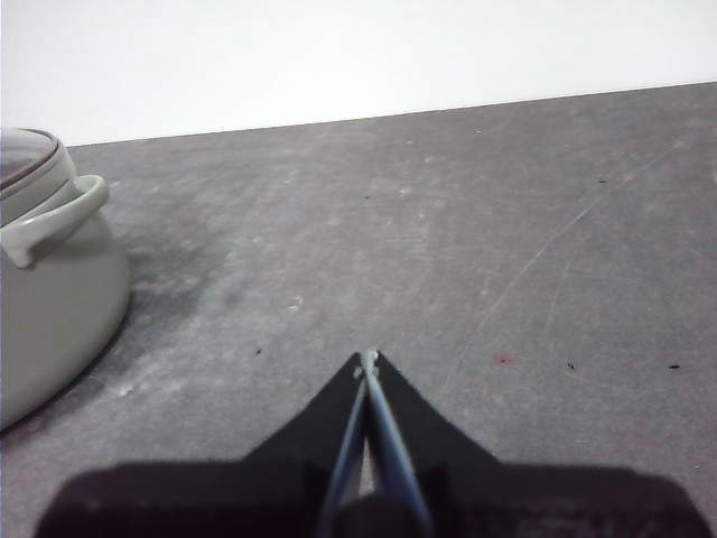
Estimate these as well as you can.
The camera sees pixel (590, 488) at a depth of 5.5 centimeters.
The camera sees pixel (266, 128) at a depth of 80.7 centimeters.
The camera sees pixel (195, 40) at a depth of 75.7 centimeters.
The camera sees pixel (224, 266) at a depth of 44.5 centimeters.
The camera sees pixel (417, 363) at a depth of 30.6 centimeters.
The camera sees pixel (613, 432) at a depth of 24.6 centimeters.
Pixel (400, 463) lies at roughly 8.2 centimeters from the camera.
